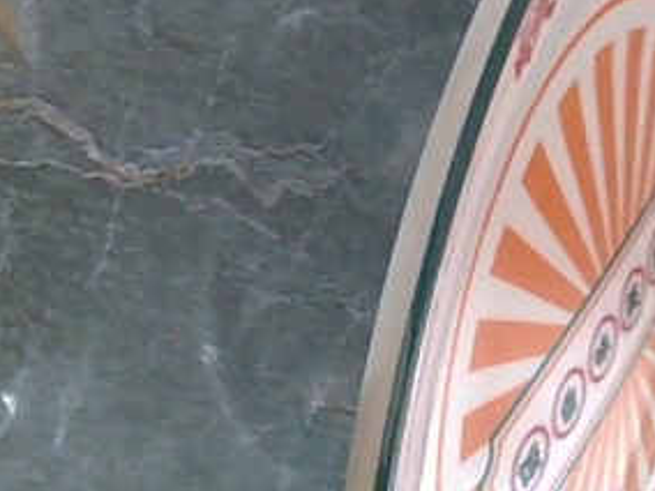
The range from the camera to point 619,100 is 0.14 m.
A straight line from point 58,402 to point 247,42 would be 0.05 m long.
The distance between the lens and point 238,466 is 0.14 m.
